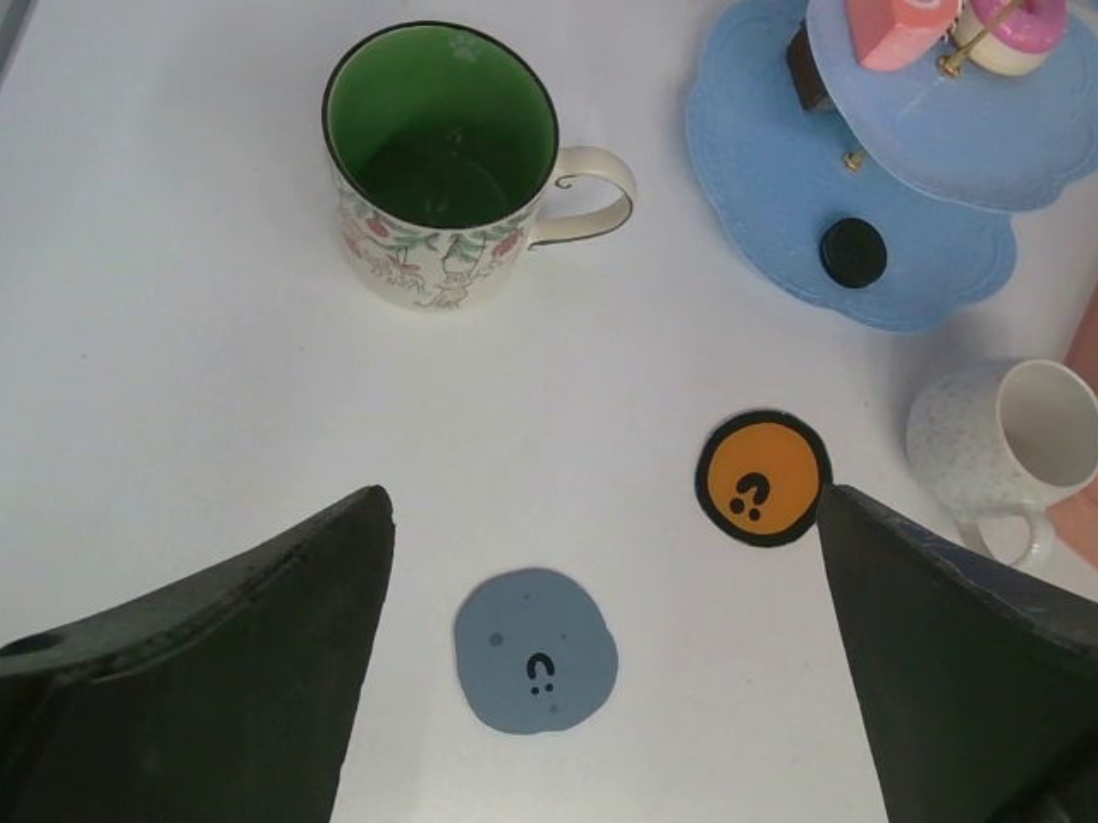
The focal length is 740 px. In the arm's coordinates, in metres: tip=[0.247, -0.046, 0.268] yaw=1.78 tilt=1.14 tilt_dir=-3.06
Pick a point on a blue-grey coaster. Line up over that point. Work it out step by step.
Blue-grey coaster: at (531, 634)
Where the gripper would land: (474, 562)
Gap right in the image ≈ 0.031 m
Gap up in the image ≈ -0.037 m
Image right, in the arm's axes = (cos(yaw), sin(yaw)) = (cos(1.78), sin(1.78)) = (-0.208, 0.978)
Image up, in the arm's axes = (-sin(yaw), cos(yaw)) = (-0.978, -0.208)
Move = gap right × image right + gap up × image up = 0.031 × (-0.208, 0.978) + (-0.037) × (-0.978, -0.208) = (0.030, 0.038) m
Target = tip + move = (0.247, -0.046) + (0.030, 0.038) = (0.277, -0.008) m
Length of the move = √(0.030² + 0.038²) = 0.048 m
Already lined up (within 0.02 m)? 0.048 ≥ 0.02, so no
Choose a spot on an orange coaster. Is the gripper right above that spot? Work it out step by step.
Orange coaster: at (763, 468)
Where the gripper would land: (474, 562)
Gap right in the image ≈ 0.170 m
Gap up in the image ≈ 0.058 m
Image right, in the arm's axes = (cos(yaw), sin(yaw)) = (cos(1.78), sin(1.78)) = (-0.208, 0.978)
Image up, in the arm's axes = (-sin(yaw), cos(yaw)) = (-0.978, -0.208)
Move = gap right × image right + gap up × image up = 0.170 × (-0.208, 0.978) + 0.058 × (-0.978, -0.208) = (-0.092, 0.154) m
Target = tip + move = (0.247, -0.046) + (-0.092, 0.154) = (0.155, 0.108) m
Length of the move = √((-0.092)² + 0.154²) = 0.179 m
Lined up (within 0.02 m)? 0.179 ≥ 0.02, so no
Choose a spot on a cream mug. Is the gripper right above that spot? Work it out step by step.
Cream mug: at (987, 473)
Where the gripper would land: (474, 562)
Gap right in the image ≈ 0.273 m
Gap up in the image ≈ 0.048 m
Image right, in the arm's axes = (cos(yaw), sin(yaw)) = (cos(1.78), sin(1.78)) = (-0.208, 0.978)
Image up, in the arm's axes = (-sin(yaw), cos(yaw)) = (-0.978, -0.208)
Move = gap right × image right + gap up × image up = 0.273 × (-0.208, 0.978) + 0.048 × (-0.978, -0.208) = (-0.104, 0.257) m
Target = tip + move = (0.247, -0.046) + (-0.104, 0.257) = (0.143, 0.211) m
Length of the move = √((-0.104)² + 0.257²) = 0.277 m
Lined up (within 0.02 m)? 0.277 ≥ 0.02, so no
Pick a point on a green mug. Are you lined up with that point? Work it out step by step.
Green mug: at (440, 128)
Where the gripper would land: (474, 562)
Gap right in the image ≈ -0.033 m
Gap up in the image ≈ 0.226 m
Image right, in the arm's axes = (cos(yaw), sin(yaw)) = (cos(1.78), sin(1.78)) = (-0.208, 0.978)
Image up, in the arm's axes = (-sin(yaw), cos(yaw)) = (-0.978, -0.208)
Move = gap right × image right + gap up × image up = -0.033 × (-0.208, 0.978) + 0.226 × (-0.978, -0.208) = (-0.214, -0.079) m
Target = tip + move = (0.247, -0.046) + (-0.214, -0.079) = (0.033, -0.125) m
Length of the move = √((-0.214)² + (-0.079)²) = 0.228 m
Lined up (within 0.02 m)? 0.228 ≥ 0.02, so no
